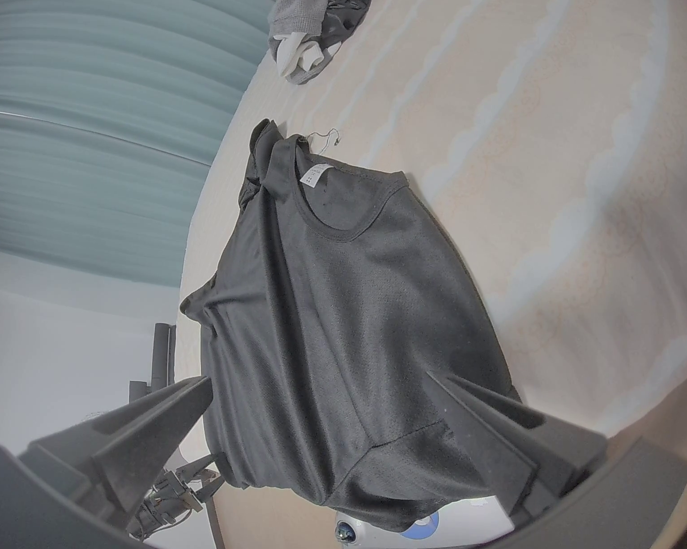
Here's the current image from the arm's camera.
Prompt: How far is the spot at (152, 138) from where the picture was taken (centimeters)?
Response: about 109.0 centimeters

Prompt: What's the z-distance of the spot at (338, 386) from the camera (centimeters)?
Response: about 16.4 centimeters

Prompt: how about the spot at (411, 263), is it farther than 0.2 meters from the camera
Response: no

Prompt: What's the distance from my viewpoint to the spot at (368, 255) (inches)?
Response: about 6.4 inches

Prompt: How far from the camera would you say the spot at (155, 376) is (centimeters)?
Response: about 171.7 centimeters

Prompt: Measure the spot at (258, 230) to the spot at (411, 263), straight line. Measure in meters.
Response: about 0.207 meters

